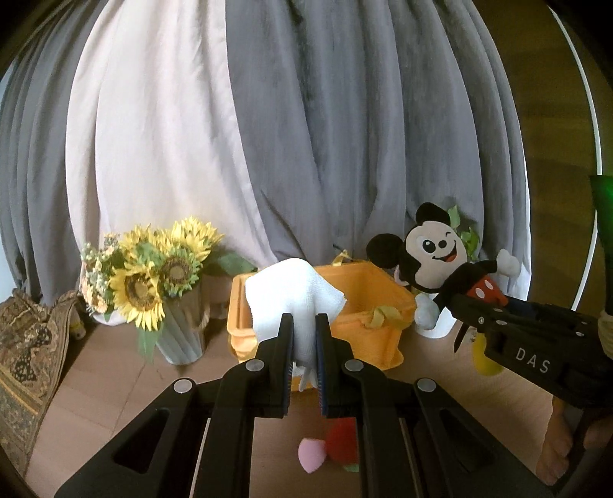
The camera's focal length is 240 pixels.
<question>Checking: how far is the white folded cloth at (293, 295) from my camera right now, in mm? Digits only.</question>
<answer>136</answer>
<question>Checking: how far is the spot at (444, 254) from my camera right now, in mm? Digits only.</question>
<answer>158</answer>
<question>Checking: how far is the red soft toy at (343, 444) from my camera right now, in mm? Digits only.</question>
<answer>207</answer>
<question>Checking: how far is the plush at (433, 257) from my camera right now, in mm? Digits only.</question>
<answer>162</answer>
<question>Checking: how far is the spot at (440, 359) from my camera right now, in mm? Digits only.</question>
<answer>383</answer>
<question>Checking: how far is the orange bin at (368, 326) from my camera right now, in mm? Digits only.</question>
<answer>315</answer>
